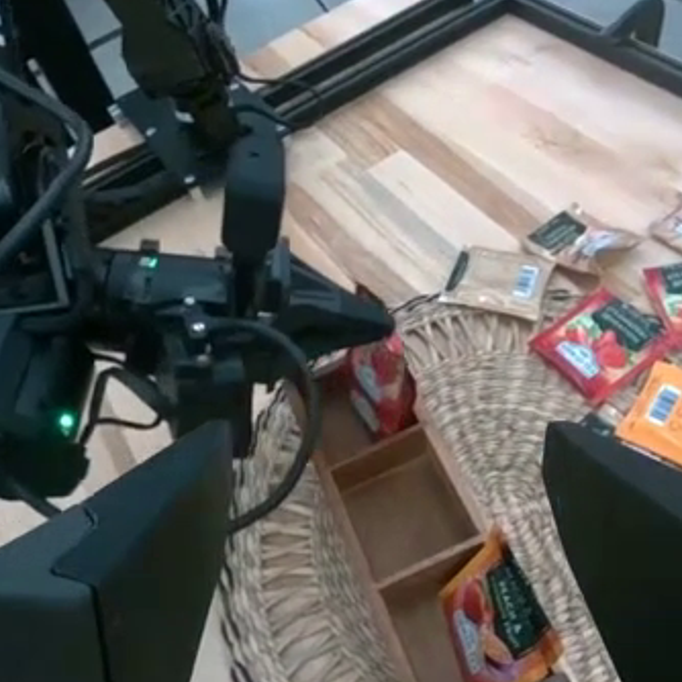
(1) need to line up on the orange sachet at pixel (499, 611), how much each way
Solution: 0.075 m right and 0.190 m down.
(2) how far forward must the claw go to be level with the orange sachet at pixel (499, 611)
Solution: The orange sachet at pixel (499, 611) is 0.160 m ahead.
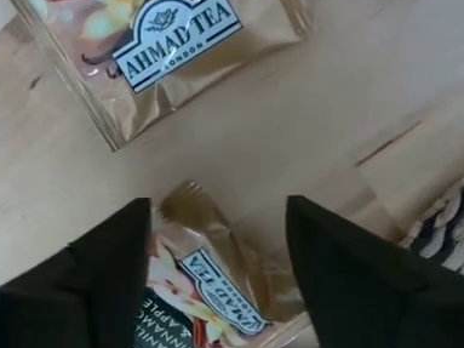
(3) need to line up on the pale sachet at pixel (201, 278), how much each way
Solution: 0.005 m left and 0.020 m down.
